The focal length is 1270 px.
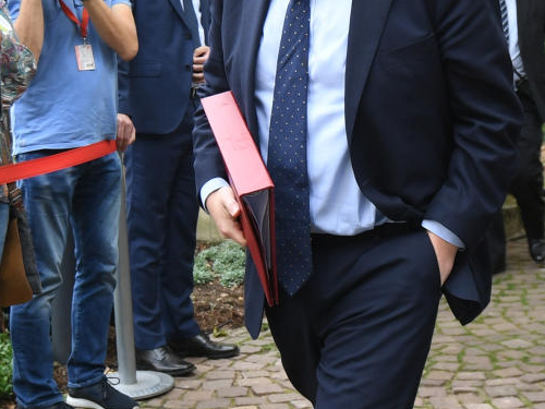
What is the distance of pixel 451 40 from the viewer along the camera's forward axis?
308cm

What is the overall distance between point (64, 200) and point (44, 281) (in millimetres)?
355

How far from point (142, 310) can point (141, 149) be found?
756 mm

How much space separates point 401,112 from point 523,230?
6.28 meters

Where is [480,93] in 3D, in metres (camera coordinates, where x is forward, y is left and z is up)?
(3.12, -0.50, 0.27)

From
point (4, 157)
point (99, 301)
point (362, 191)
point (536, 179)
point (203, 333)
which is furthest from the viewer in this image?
point (536, 179)

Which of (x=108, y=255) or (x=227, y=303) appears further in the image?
(x=227, y=303)

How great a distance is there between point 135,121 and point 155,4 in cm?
57

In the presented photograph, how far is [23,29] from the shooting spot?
4.81 metres

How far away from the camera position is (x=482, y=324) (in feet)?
22.9

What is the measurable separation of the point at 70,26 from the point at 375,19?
2424 millimetres

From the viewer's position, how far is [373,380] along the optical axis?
300 centimetres

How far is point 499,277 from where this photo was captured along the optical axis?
26.7 feet

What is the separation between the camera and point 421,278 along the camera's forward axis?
3.06 meters

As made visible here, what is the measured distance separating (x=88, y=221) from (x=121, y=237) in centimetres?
32

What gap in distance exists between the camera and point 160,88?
5.94m

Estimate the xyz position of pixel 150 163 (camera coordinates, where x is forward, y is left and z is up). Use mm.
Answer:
(5958, 574, 196)

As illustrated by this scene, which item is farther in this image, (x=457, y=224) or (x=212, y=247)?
(x=212, y=247)

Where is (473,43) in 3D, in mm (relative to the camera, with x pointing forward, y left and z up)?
(3085, -480, 388)

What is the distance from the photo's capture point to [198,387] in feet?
19.2

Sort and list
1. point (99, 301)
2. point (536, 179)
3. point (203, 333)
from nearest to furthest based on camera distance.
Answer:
1. point (99, 301)
2. point (203, 333)
3. point (536, 179)

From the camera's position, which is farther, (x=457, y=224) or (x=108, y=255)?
(x=108, y=255)

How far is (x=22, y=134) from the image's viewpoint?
203 inches
